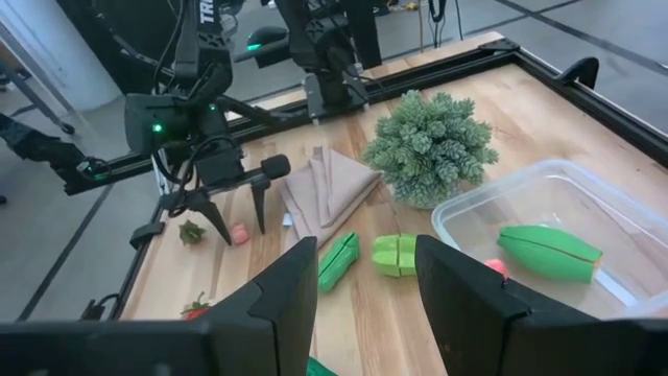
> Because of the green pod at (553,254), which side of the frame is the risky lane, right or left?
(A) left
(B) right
B
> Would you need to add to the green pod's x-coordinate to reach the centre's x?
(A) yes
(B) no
B
